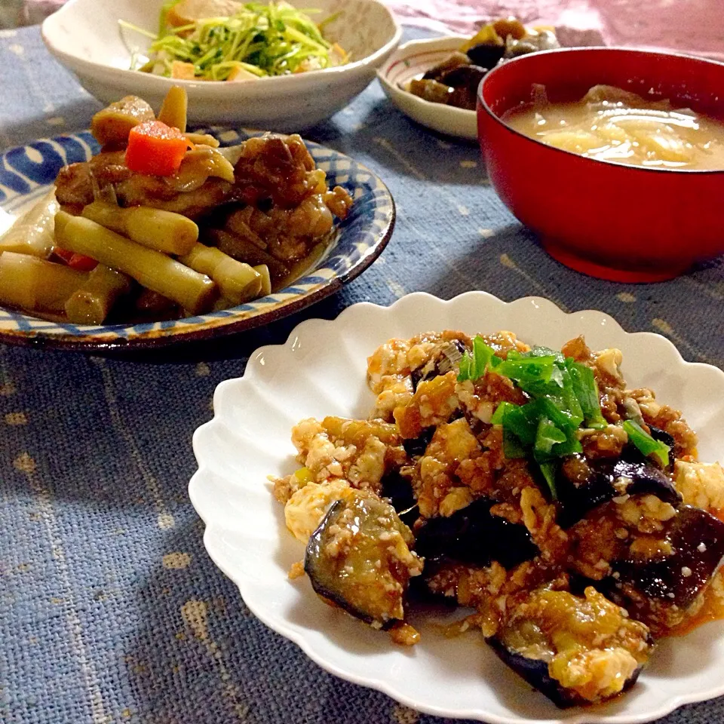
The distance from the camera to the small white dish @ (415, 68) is 26.8 in.
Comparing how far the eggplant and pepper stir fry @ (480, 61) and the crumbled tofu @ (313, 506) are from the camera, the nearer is the crumbled tofu.
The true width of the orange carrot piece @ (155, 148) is 1.0 in.
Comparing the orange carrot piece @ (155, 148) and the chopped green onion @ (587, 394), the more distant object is the orange carrot piece.
